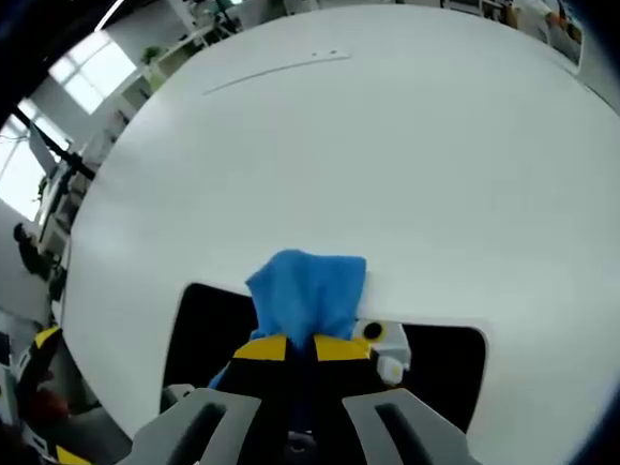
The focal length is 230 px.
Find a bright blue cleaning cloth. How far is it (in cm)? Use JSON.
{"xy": [306, 294], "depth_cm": 11.1}
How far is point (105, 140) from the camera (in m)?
2.96
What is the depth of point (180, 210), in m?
0.23
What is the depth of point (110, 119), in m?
2.89
